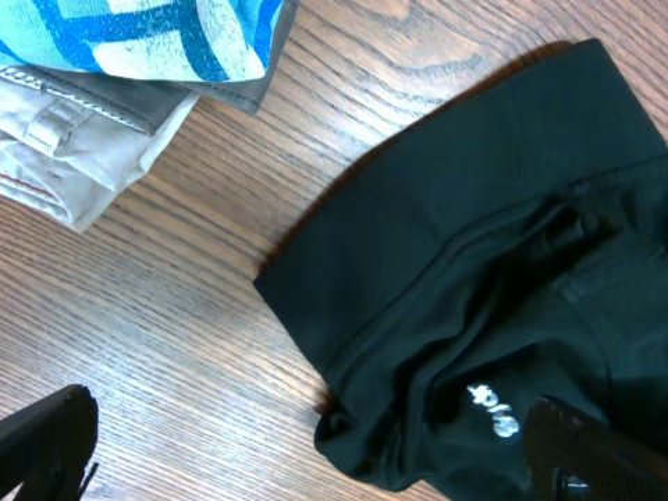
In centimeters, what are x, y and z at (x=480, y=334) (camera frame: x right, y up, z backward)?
(6.9, -3.9, -21.5)

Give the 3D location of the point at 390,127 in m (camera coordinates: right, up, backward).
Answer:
(0.026, 0.056, -0.208)

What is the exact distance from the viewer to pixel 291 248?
0.682 feet

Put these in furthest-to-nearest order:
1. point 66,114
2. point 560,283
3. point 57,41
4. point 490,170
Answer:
point 490,170 → point 560,283 → point 66,114 → point 57,41

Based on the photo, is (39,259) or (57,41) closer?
(57,41)

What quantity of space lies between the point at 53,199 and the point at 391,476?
19.6cm

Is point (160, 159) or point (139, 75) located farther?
point (160, 159)

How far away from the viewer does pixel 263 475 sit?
0.25 m

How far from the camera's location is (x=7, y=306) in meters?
0.20

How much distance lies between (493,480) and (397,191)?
0.532 ft

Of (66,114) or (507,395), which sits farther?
(507,395)

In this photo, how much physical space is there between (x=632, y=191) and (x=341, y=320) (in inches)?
5.64

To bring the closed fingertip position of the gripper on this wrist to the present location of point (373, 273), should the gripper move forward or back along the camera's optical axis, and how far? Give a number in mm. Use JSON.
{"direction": "forward", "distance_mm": 114}

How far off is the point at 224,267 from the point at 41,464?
141 millimetres

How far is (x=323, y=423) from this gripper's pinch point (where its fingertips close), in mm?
147

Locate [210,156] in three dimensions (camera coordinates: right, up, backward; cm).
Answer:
(-5.5, 4.2, -19.9)

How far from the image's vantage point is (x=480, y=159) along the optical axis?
210mm

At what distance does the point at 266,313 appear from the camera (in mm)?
222

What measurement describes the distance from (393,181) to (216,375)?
0.426 ft

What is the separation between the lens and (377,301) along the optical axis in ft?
0.69

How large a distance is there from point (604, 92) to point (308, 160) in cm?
13.4

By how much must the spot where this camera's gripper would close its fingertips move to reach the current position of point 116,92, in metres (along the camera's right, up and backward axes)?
(-0.065, 0.085, -0.047)

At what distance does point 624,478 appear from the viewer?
6.8 centimetres

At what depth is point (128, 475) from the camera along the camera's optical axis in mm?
235

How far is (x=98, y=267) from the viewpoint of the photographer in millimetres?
204

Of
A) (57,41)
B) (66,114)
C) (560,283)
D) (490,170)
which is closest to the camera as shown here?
(57,41)

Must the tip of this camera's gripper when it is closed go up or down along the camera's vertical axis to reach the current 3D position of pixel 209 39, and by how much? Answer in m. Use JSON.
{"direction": "up", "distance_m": 0.088}
